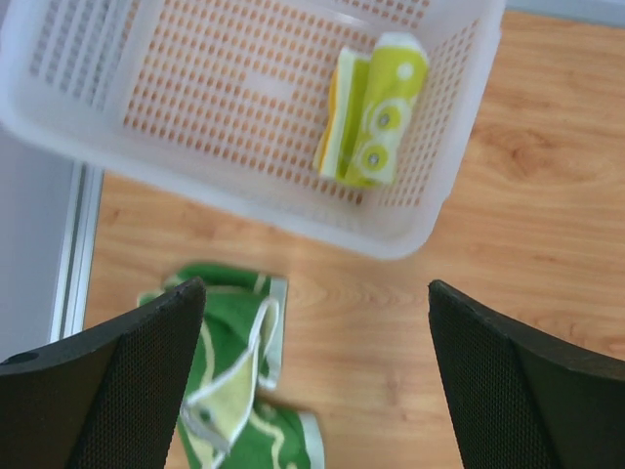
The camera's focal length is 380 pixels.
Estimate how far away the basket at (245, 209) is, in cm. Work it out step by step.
Real size ~ 35.1 cm
Opposite edges: (6, 129), (471, 129)
Size in the image = 471 - 6 = 465 px
Distance = focal length * real size / size in the image = 380 * 35.1 / 465 = 28.7 cm
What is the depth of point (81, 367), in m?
0.07
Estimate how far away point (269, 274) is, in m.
0.39
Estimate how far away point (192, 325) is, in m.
0.13
